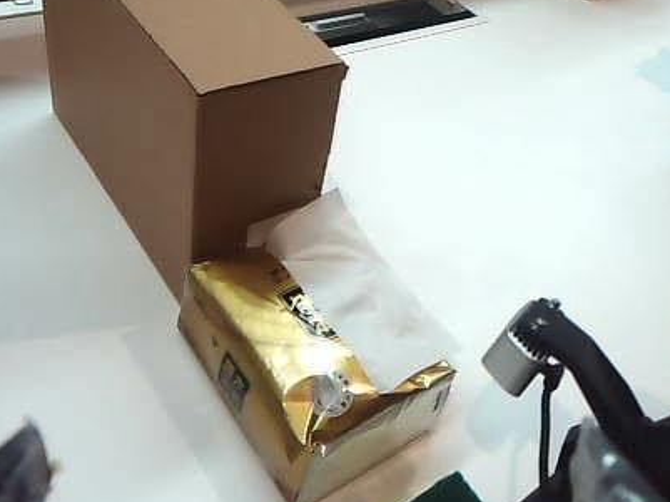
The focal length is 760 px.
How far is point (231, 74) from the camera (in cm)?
38.9
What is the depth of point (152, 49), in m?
0.404
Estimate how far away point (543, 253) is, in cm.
59.9
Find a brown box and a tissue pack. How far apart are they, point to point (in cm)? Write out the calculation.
Brown box: pixel (194, 94), depth ~ 37.6 cm
Tissue pack: pixel (313, 415), depth ~ 37.6 cm
Gap across the image ~ 16.9 cm
Depth gap = 37.6 - 37.6 = 0.0 cm
Distance = sqrt(gap across the image**2 + depth gap**2) = sqrt(16.9**2 + 0.0**2) = 16.9 cm
